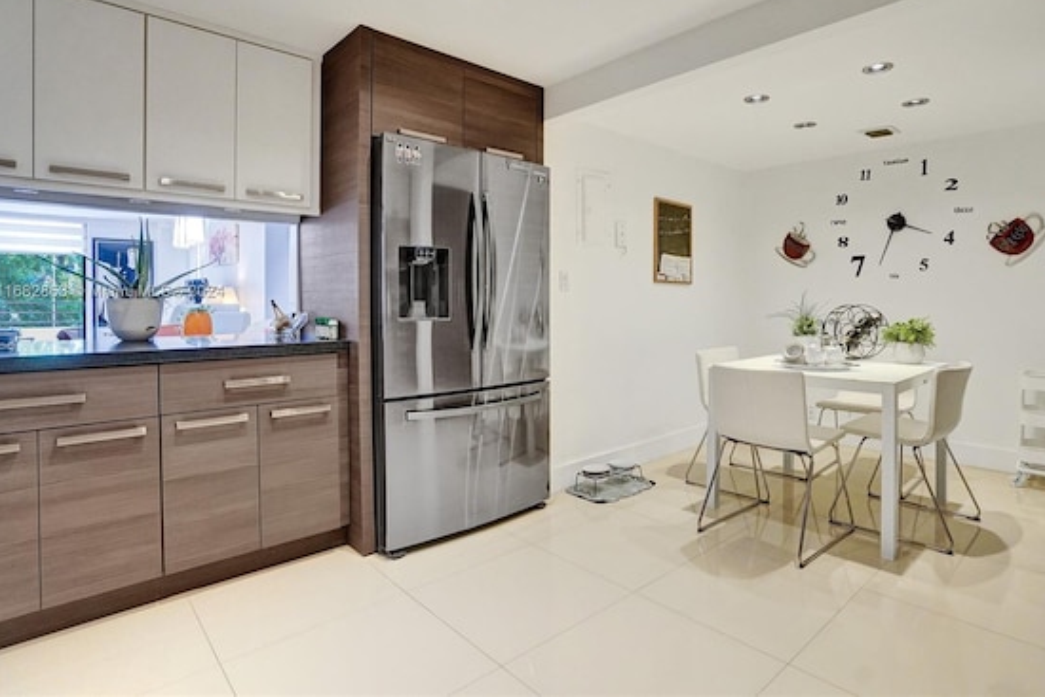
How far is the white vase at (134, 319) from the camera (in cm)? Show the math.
Edges: (105, 315), (163, 315)
Real span ≈ 24.6 cm
Span in the image = 163 - 105 = 58 px
Focal length ≈ 580 px
Distance = focal length × real span / span in the image = 580 × 24.6 / 58 = 246.0 cm
